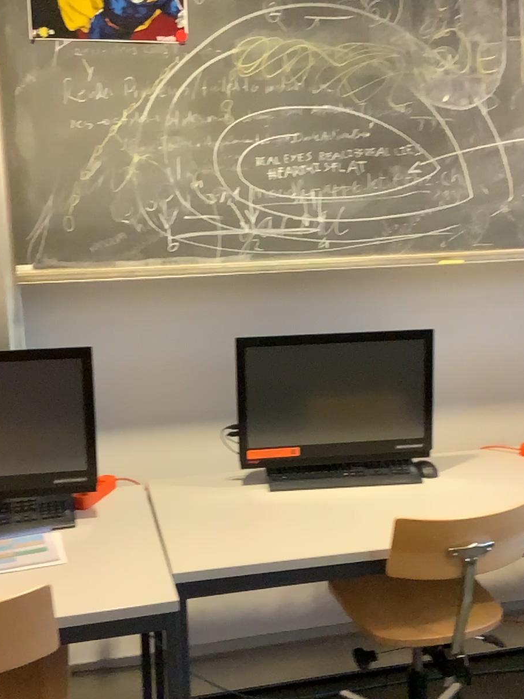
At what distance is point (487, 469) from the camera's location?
275 centimetres

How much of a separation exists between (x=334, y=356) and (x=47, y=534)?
92cm

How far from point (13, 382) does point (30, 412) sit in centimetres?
9

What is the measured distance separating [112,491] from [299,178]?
3.43 feet

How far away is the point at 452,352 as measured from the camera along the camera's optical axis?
3.17 metres

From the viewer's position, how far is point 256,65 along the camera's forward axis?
261cm

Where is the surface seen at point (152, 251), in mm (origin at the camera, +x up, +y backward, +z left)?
(277, -2634, 312)

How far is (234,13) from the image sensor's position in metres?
2.58

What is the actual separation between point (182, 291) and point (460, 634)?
4.29 feet

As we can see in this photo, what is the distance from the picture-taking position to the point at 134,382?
2.95 metres

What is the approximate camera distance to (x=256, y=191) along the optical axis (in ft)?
8.78

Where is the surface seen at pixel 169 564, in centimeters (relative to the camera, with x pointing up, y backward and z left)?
(-50, -215, 21)

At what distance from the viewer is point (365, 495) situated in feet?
8.15

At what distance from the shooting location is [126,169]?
259 cm

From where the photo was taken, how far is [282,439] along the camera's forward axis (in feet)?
8.82

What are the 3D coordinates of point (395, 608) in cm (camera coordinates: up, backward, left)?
(-67, -240, -35)

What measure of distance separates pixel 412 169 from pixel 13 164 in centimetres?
116

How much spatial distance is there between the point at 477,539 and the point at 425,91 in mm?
1332
